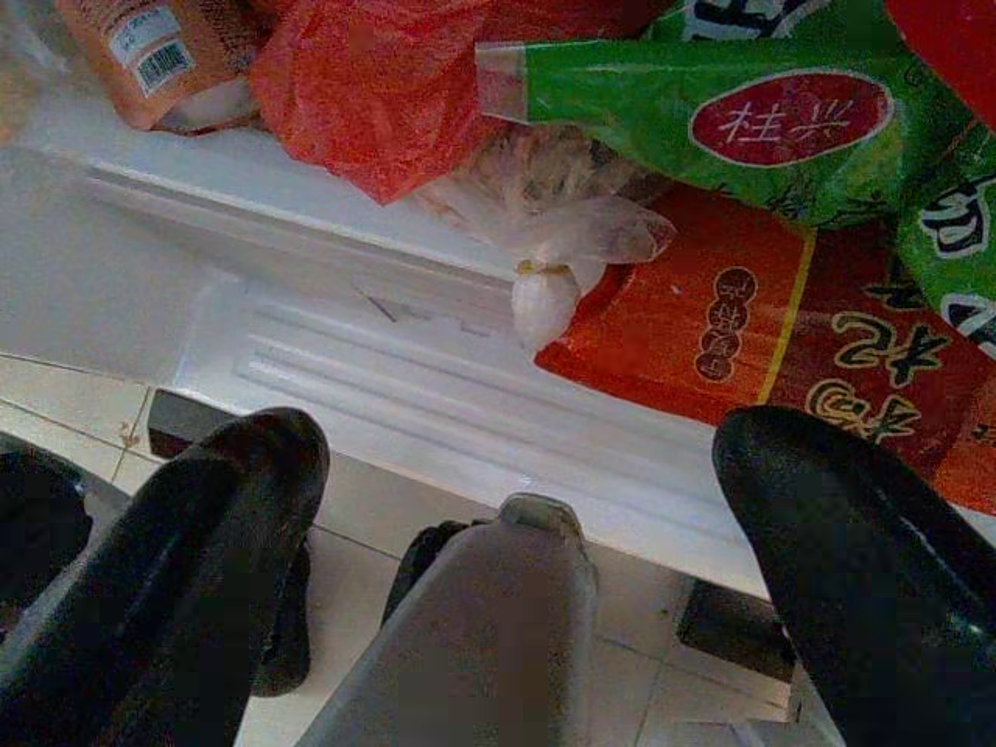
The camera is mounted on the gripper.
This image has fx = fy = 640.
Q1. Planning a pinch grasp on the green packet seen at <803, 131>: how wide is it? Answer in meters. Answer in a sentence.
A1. The real width of the green packet seen at <803, 131> is roughly 0.032 m.

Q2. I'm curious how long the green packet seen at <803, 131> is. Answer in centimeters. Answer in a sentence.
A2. The longest visible dimension of the green packet seen at <803, 131> is 9.0 cm.

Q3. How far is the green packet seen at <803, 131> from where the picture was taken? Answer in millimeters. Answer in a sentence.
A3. From where the picture was taken, the green packet seen at <803, 131> is about 129 mm away.

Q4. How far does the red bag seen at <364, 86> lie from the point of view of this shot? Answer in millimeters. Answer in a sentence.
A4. The distance between the lens and the red bag seen at <364, 86> is 161 mm.

